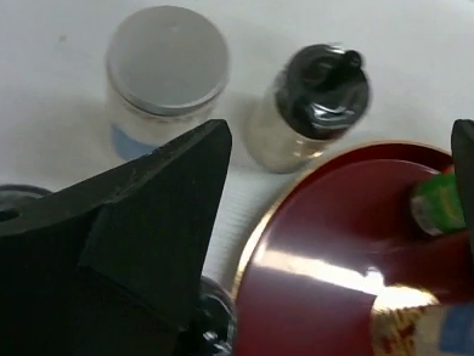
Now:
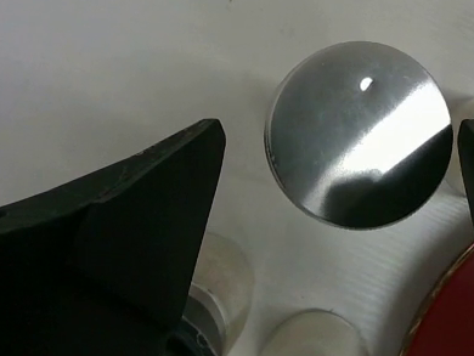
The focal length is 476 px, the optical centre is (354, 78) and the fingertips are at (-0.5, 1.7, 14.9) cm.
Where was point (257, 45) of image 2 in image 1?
[87, 73]
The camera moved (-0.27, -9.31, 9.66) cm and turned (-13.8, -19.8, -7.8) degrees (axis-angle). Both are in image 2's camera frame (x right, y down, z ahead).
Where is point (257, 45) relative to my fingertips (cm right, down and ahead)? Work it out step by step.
Match in image 1: (87, 73)
Lens distortion: small
Corrected for the turn = (87, 73) rotated by (13.8, 19.8, 7.8) degrees = (279, -61)
Shift in y = -61 - 45 = -106 px
Pixels from centre = -61 - 78 = -139 px
Depth = (focal length * move down - pixels from centre * move ahead) / shift = (476 * (-9.31) - (-139) * 9.66) / (-106) = (-4431.56 - (-1342.74)) / (-106) = -3088.82 / (-106) = 29.1 cm
Right of the camera = (x - centre x) * depth / focal length = (257 - 354) * 29.1 / 476 = -5.9 cm
Down from the camera = (y - centre y) * depth / focal length = (45 - 78) * 29.1 / 476 = -2.0 cm
Offset = (right, down, depth) - fingertips = (-5.9, -2.0, 29.1) - (-0.5, 1.7, 14.9) = (-5.4, -3.7, 14.2) cm
Between the fingers? no
